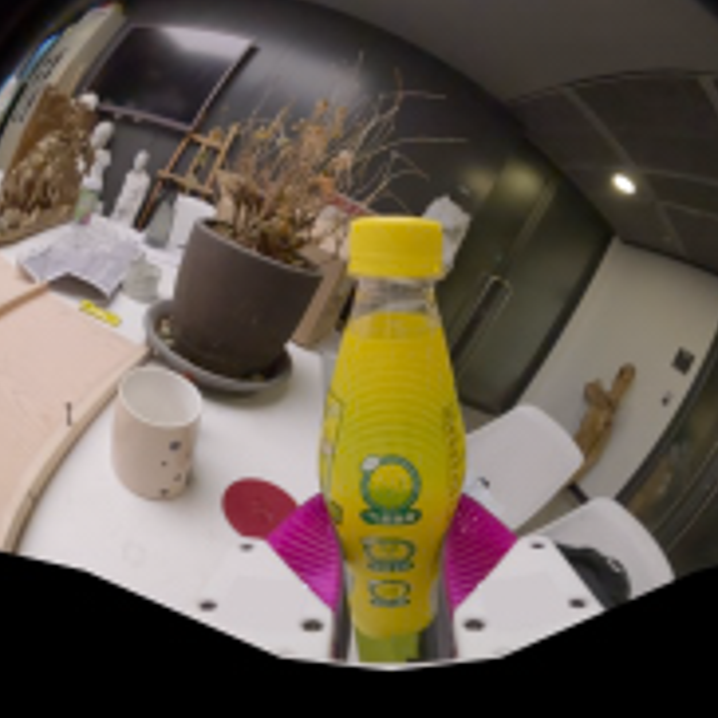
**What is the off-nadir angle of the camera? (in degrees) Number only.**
71

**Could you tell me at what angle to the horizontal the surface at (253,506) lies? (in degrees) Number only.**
1

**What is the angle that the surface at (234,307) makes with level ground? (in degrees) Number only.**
86

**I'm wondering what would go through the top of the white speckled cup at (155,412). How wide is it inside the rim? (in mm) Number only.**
80

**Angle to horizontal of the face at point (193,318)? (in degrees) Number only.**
82

